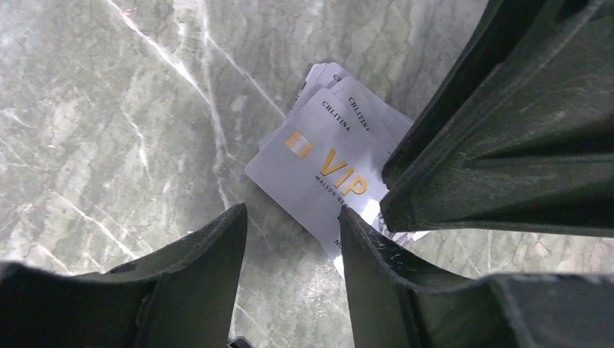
Now determine: point (271, 180) or point (581, 185), which is farther from the camera?
point (271, 180)
What depth would a depth sensor at the camera report for point (233, 317)?
15.9 cm
What depth would a depth sensor at the camera report for point (557, 132)?
8.6 cm
